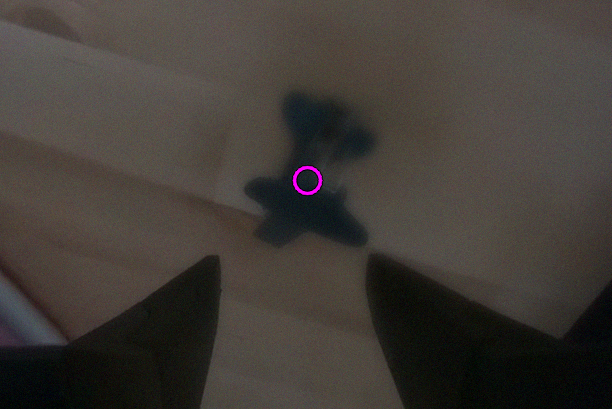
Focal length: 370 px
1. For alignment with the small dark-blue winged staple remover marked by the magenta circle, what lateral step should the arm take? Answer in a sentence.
Seen from the wrist camera, the small dark-blue winged staple remover marked by the magenta circle is offset from the fingertips by 0.7 centimetres right.
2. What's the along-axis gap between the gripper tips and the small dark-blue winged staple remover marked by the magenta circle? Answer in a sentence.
The forward distance from the fingertips along the gripper's pointing direction to the small dark-blue winged staple remover marked by the magenta circle is 4.1 centimetres.
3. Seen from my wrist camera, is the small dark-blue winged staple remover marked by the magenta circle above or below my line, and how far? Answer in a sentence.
The TCP, moving up or down in the tool frame to center on the small dark-blue winged staple remover marked by the magenta circle, needs to go 1.5 centimetres up.
